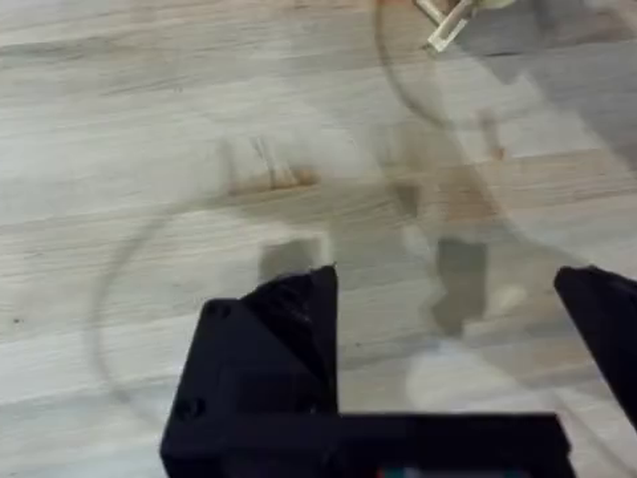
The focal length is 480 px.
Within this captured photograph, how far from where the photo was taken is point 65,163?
0.392 metres

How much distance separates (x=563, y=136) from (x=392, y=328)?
0.741 feet

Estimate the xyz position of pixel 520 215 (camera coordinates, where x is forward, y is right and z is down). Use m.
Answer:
(0.415, 0.177, -0.020)

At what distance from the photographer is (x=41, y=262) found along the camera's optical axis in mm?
391

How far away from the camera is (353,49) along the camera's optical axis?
40.5 centimetres

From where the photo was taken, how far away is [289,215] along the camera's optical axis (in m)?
0.403

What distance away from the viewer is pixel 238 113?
1.311ft

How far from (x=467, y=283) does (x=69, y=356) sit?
1.092 feet

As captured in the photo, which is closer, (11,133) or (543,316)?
(11,133)

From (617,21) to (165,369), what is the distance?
49.1 centimetres

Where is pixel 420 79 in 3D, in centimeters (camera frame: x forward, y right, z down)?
(40.8, 8.6, -13.6)

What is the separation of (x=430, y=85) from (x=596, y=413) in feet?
1.070

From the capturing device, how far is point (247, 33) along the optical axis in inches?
15.72

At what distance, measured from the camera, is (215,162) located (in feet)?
1.308

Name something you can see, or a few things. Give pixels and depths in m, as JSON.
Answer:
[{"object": "rack", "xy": [450, 20], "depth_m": 0.393}]

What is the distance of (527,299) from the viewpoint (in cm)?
41.6
